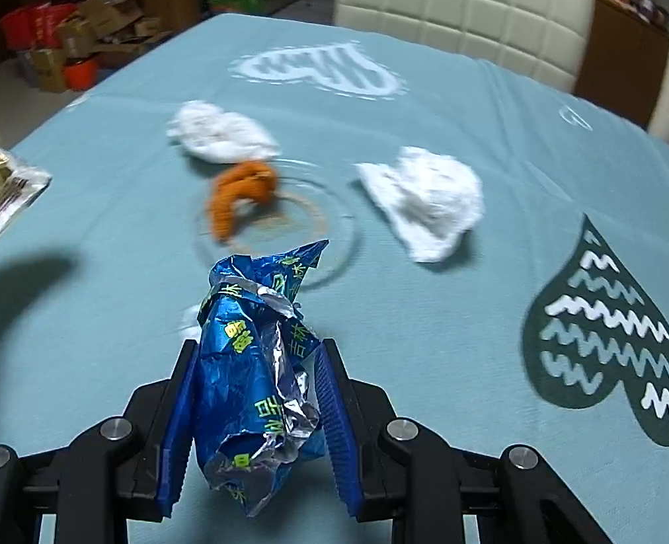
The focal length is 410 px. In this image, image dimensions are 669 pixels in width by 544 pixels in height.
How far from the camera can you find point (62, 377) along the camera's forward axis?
14.5cm

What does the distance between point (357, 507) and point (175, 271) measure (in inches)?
6.19

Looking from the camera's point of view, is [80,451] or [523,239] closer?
[80,451]

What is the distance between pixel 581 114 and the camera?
0.398m

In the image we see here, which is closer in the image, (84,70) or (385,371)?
(385,371)

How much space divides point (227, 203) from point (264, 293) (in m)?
0.102

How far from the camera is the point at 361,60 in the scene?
1.279 ft

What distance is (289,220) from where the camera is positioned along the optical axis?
22.2 centimetres

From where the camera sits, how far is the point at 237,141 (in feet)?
0.745

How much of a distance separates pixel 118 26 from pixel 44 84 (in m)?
0.666

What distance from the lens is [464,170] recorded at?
0.212m

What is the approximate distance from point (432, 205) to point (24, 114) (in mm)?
2422

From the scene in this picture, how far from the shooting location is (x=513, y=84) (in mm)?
411

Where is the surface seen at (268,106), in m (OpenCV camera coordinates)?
(-0.049, -0.133, 0.304)

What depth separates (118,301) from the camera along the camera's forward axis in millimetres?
175

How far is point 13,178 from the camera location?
0.444 feet

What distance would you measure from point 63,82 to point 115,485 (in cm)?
256.2

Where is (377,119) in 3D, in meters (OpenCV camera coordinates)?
(0.037, -0.118, 0.305)

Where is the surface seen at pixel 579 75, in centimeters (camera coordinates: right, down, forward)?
(42.2, -30.9, 52.7)

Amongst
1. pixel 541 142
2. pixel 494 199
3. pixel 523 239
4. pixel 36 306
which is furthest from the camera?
pixel 541 142

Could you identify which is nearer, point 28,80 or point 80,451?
point 80,451

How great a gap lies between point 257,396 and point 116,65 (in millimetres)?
2370

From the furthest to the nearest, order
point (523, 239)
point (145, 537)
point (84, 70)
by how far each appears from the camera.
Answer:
point (84, 70), point (523, 239), point (145, 537)
